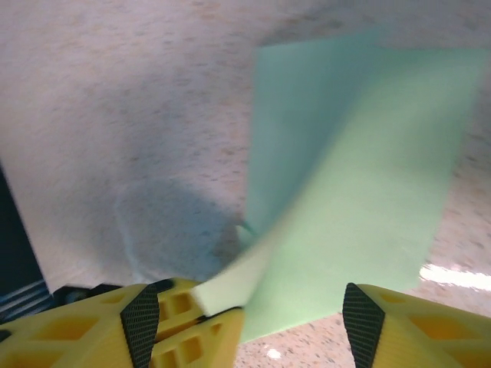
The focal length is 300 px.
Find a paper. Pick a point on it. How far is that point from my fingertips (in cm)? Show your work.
Where the fingertips would meet: pixel (251, 298), depth ≈ 9.3 cm
Paper: pixel (360, 224), depth ≈ 14.0 cm
Forward = object depth - fingertip depth = 14.0 - 9.3 = 4.7 cm
Right of the fingertips ≈ 5.2 cm
Down from the fingertips ≈ -1.7 cm
Straight-line distance = √(forward² + right² + down²) = √(4.7² + 5.2² + (-1.7)²) = 7.2 cm
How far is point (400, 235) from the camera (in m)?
0.13
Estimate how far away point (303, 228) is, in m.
0.16
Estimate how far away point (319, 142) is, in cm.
14.2
